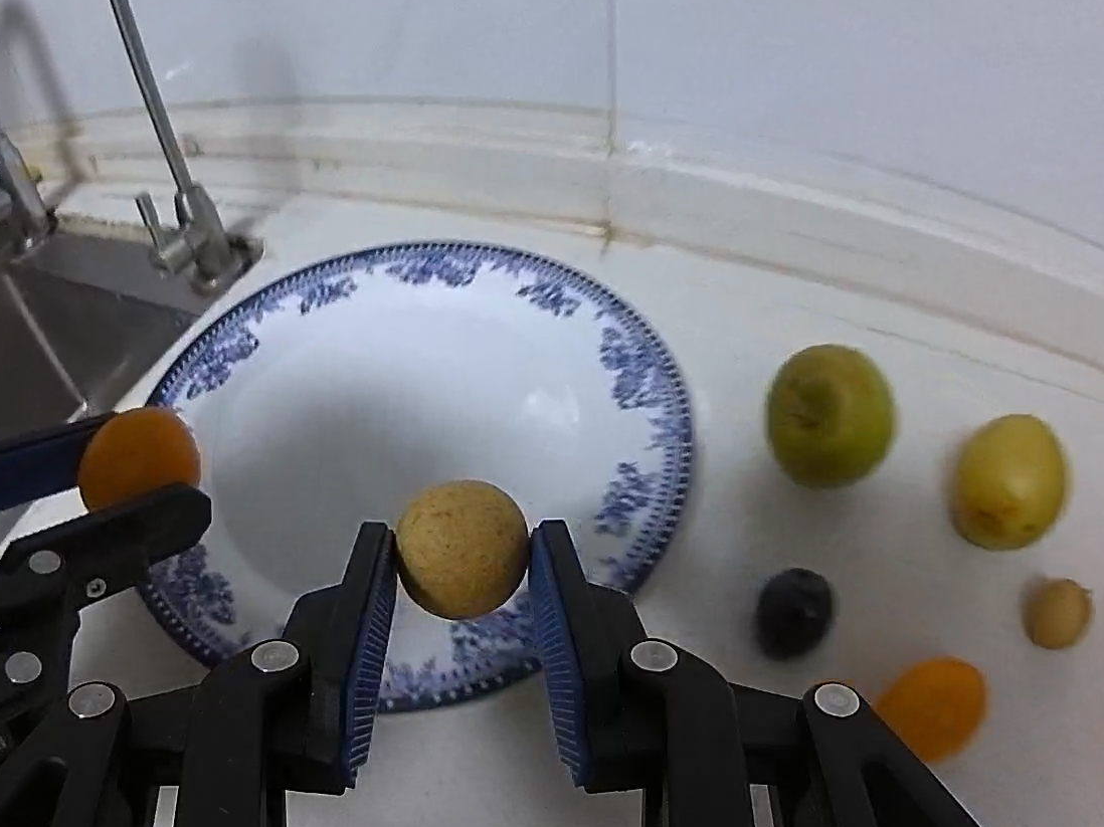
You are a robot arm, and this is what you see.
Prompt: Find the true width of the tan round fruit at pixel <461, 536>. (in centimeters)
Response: About 2.4 centimeters across.

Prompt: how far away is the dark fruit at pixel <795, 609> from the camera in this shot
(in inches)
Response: About 5.7 inches from the camera.

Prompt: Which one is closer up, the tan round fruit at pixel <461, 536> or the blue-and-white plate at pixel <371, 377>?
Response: Looks like the tan round fruit.

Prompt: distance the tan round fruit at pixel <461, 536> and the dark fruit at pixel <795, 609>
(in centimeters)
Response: Roughly 10.7 centimeters.

